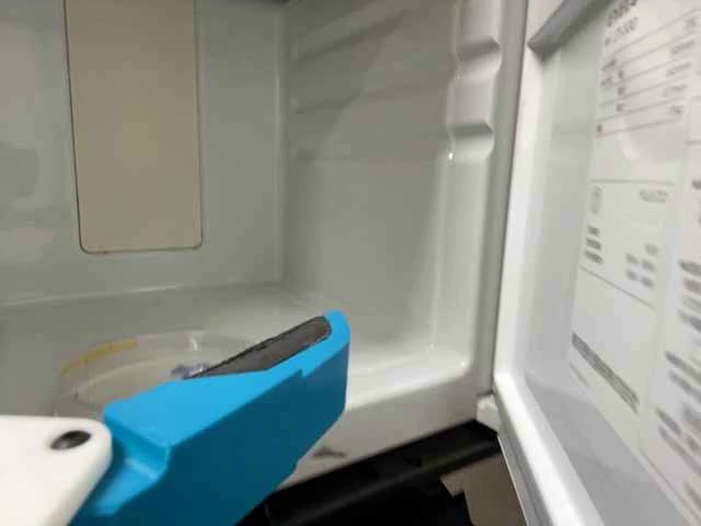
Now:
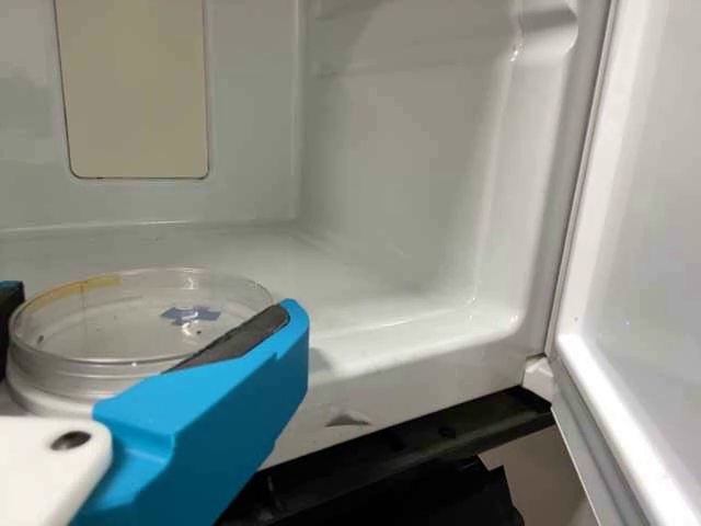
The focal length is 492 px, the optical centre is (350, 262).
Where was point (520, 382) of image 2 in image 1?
[474, 417]
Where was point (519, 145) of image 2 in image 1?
[459, 223]
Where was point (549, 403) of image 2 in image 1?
[496, 433]
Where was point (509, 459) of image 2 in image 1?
[468, 484]
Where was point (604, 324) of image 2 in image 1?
[526, 365]
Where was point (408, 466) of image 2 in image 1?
[381, 490]
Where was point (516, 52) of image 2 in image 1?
[451, 153]
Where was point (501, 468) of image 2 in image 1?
[462, 494]
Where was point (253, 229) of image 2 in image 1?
[241, 291]
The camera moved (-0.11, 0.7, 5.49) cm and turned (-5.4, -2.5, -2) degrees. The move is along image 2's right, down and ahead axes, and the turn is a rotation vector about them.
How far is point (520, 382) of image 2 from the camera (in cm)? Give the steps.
Match in image 1: (474, 417)
Lens distortion: small
With the camera's turn undone = (474, 417) rotated by (5.4, 2.5, 2) degrees = (489, 373)
Parallax in x = 489 - 520 = -31 px
Pixels from centre = 489 - 350 = 139 px
Depth = (focal length * move right - pixels from centre * move ahead) / parallax = (492 * (-0.11) - 139 * 5.49) / (-31) = (-54.12 - 763.11) / (-31) = -817.23 / (-31) = 26.4 cm
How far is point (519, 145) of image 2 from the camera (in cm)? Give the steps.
Match in image 1: (459, 223)
Lens distortion: small
With the camera's turn undone = (459, 223) rotated by (5.4, 2.5, 2) degrees = (485, 179)
Parallax in x = 485 - 519 = -34 px
Pixels from centre = 485 - 350 = 135 px
Depth = (focal length * move right - pixels from centre * move ahead) / parallax = (492 * (-0.11) - 135 * 5.49) / (-34) = (-54.12 - 741.15) / (-34) = -795.27 / (-34) = 23.4 cm
